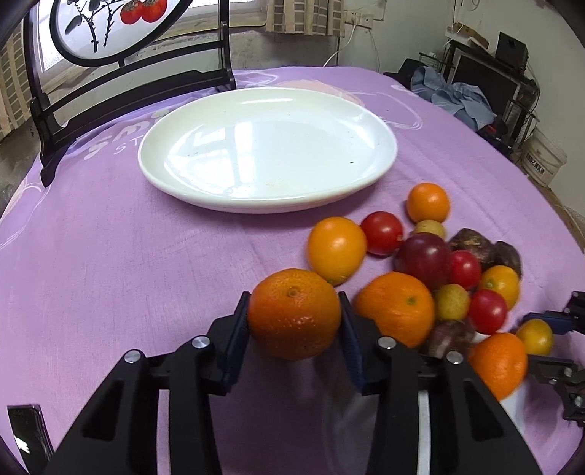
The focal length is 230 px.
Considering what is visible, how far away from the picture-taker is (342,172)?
201 mm

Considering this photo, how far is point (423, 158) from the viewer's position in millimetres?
241

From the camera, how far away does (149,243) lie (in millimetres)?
149

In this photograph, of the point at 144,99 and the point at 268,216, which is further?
the point at 144,99

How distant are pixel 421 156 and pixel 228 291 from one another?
0.857ft

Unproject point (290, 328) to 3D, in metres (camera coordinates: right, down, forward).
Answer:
(-0.001, 0.036, 0.089)

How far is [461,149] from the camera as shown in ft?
0.899

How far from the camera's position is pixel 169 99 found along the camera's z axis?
0.322 metres

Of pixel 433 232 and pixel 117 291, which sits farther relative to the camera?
pixel 433 232

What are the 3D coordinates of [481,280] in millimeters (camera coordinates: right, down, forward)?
(131, 29, 121)

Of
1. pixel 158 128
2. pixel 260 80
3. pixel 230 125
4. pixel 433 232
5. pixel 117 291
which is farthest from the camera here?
pixel 260 80

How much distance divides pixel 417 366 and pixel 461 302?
0.240ft

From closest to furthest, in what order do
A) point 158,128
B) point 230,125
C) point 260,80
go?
point 158,128
point 230,125
point 260,80

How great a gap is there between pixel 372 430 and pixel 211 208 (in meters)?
0.162

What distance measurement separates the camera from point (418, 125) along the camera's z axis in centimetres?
30.0

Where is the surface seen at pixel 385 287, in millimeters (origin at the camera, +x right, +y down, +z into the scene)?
(46, 25, 107)

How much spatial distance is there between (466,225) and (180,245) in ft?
0.815

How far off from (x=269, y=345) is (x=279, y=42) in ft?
3.674

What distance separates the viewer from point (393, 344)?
7.3 cm

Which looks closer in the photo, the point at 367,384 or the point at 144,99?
the point at 367,384

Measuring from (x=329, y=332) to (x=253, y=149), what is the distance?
192 mm

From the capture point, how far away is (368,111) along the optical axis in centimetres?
24.5

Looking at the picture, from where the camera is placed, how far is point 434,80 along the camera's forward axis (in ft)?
2.618
